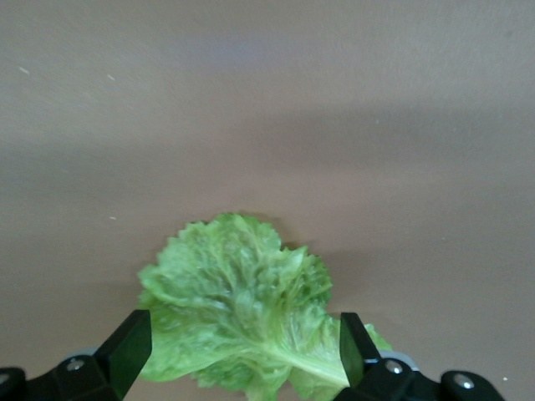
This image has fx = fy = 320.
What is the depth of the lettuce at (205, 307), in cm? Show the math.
Actual size ~ 11.0 cm
Endpoints: (139, 307), (326, 307)
Size in the image = 326 - 139 = 187 px
Depth = focal length * actual size / size in the image = 320 * 11.0 / 187 = 18.8 cm
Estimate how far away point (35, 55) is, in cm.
15.2
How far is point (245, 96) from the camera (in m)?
0.162
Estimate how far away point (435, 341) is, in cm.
21.1
